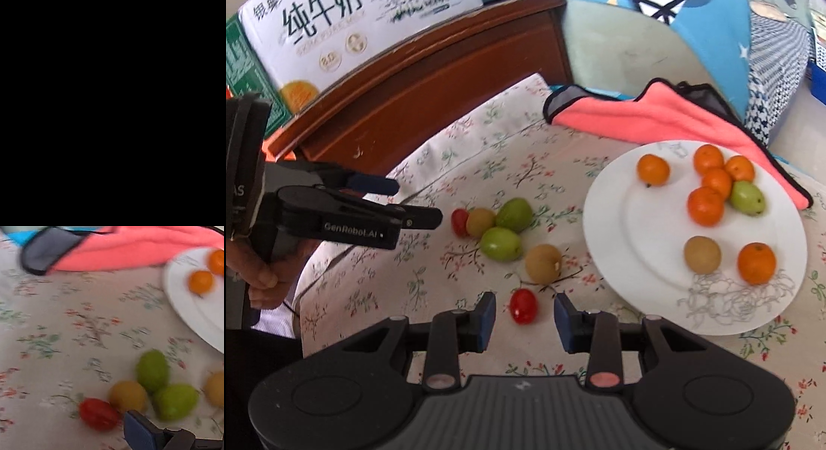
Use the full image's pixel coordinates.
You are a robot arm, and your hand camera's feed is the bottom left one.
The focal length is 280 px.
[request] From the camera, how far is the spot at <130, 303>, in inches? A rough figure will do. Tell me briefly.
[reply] From where the picture was taken, the spot at <130, 303> is about 12 inches away.
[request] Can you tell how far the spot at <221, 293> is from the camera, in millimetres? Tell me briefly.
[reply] Relative to the camera, the spot at <221, 293> sits at a depth of 308 millimetres.
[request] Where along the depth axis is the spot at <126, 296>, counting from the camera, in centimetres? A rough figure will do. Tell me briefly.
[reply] The z-distance from the camera to the spot at <126, 296> is 30 centimetres.
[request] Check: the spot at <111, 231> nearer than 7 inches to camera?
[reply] no
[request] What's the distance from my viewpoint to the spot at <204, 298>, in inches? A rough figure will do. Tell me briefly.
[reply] From the lens, the spot at <204, 298> is about 12 inches away.
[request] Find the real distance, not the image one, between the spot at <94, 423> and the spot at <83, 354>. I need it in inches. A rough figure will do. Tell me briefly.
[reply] Going straight from the spot at <94, 423> to the spot at <83, 354> covers 3 inches.
